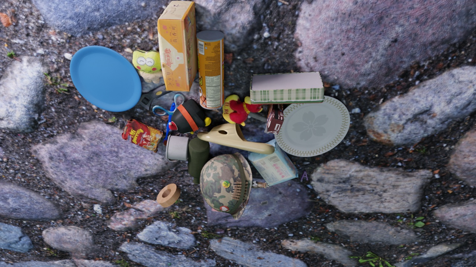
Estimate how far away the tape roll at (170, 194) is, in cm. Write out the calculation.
Edge pixels: (177, 186), (159, 203)
Physical size ≈ 9.7 cm
Size in pixels = sqrt((177 - 159)^2 + (203 - 186)^2) = 25 px
Focal length ≈ 340 px
Depth = focal length * physical size / size in pixels = 340 * 9.7 / 25 = 131.9 cm
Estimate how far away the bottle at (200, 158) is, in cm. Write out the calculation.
Edge pixels: (197, 137), (197, 184)
Physical size ≈ 16.5 cm
Size in pixels = 184 - 137 = 47 px
Depth = focal length * physical size / size in pixels = 340 * 16.5 / 47 = 119.4 cm
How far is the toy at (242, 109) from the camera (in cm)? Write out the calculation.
Edge pixels: (222, 109), (262, 109)
Physical size ≈ 12.1 cm
Size in pixels = 262 - 222 = 40 px
Depth = focal length * physical size / size in pixels = 340 * 12.1 / 40 = 102.8 cm
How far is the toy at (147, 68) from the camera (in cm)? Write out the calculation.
Edge pixels: (148, 51), (148, 82)
Physical size ≈ 9.3 cm
Size in pixels = 82 - 51 = 31 px
Depth = focal length * physical size / size in pixels = 340 * 9.3 / 31 = 102.0 cm
